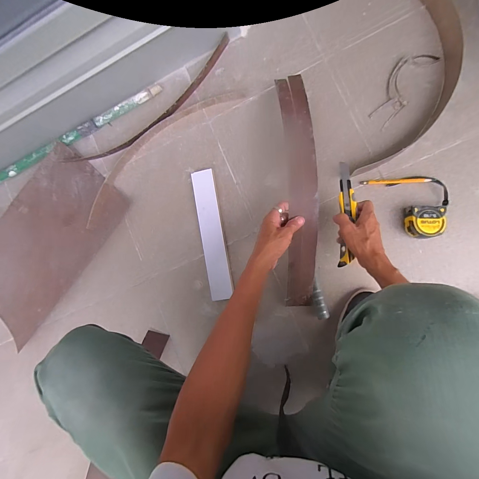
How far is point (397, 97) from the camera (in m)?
0.559
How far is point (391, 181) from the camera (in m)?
0.551
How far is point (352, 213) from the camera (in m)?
0.494
